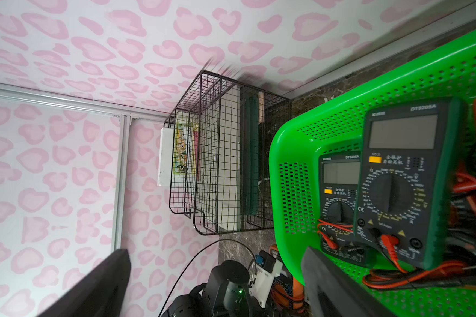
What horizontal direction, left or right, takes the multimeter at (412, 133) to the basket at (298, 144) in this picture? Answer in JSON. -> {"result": "left"}
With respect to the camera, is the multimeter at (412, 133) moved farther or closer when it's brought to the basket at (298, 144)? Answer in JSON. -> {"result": "farther"}
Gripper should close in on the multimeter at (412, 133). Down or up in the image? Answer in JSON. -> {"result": "up"}
